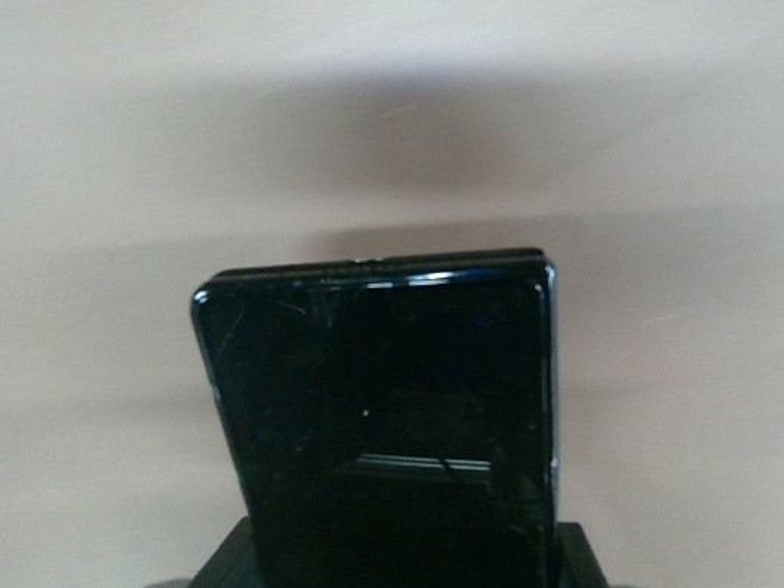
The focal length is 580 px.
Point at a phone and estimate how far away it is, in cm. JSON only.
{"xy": [383, 388], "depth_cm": 12.1}
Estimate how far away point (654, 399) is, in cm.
19.8
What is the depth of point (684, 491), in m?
0.215
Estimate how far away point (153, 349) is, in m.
0.189
